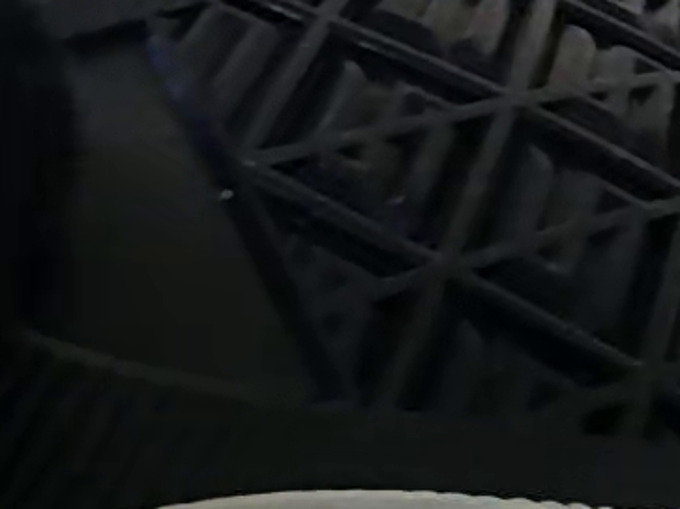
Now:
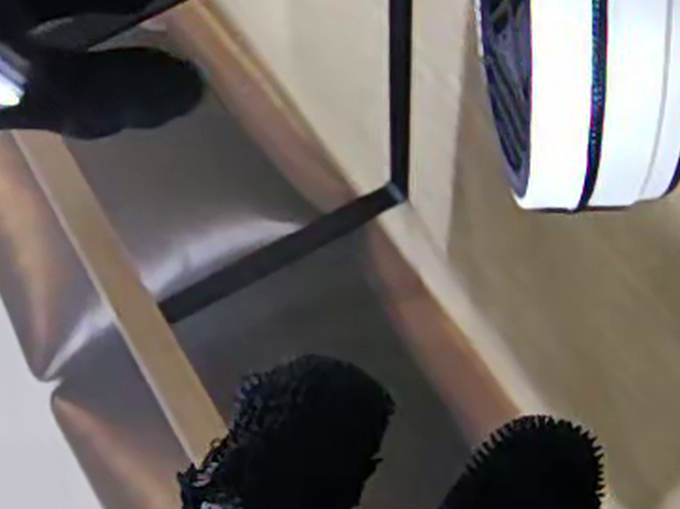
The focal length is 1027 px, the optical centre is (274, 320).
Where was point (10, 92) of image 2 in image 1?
moved
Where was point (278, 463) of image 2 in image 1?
moved
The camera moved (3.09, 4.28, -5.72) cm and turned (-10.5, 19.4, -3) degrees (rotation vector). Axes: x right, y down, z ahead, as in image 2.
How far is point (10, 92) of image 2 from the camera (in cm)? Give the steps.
Match in image 1: it moved, so can't triangulate
Depth by eye ≈ 20.9 cm
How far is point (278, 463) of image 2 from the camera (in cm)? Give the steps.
Match in image 1: it moved, so can't triangulate
Depth by eye ≈ 12.2 cm
